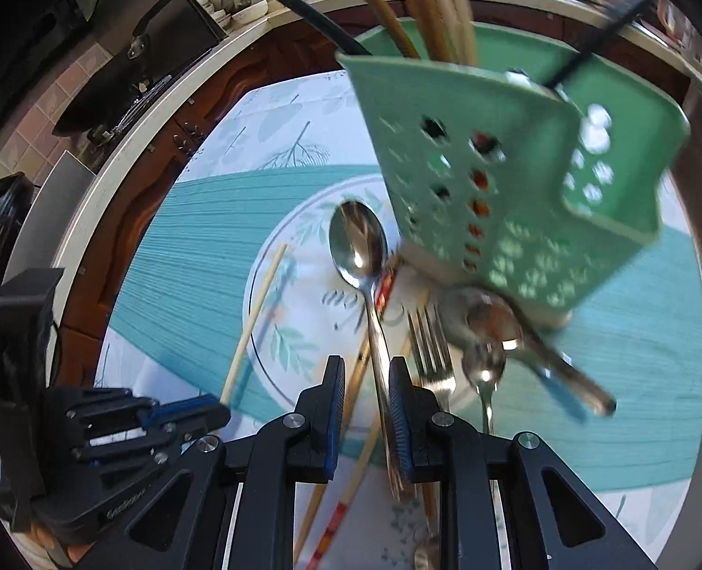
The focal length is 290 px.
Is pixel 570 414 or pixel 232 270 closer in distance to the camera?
pixel 570 414

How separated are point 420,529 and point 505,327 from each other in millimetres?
148

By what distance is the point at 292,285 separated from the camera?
9.30 inches

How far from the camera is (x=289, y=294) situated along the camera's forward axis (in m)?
0.233

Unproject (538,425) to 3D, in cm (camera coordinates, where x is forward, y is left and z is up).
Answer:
(13.9, -12.1, -9.1)

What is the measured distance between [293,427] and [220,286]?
0.714 feet

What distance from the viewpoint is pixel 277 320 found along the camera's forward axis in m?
0.227

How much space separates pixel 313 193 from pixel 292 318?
0.128 m

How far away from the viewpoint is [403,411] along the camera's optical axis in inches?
3.33

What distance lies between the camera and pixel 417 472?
63 millimetres

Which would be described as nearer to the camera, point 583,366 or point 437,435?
point 437,435

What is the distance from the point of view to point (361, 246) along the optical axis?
0.604ft

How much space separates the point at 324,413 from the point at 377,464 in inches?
4.06

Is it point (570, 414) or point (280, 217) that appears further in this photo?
point (280, 217)

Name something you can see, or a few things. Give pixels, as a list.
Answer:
- spoon (358, 253)
- green caddy (512, 174)

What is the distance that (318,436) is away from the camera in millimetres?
81

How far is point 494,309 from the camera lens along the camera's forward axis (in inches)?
6.45

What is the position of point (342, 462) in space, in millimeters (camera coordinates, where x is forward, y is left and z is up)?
(166, 7, -120)
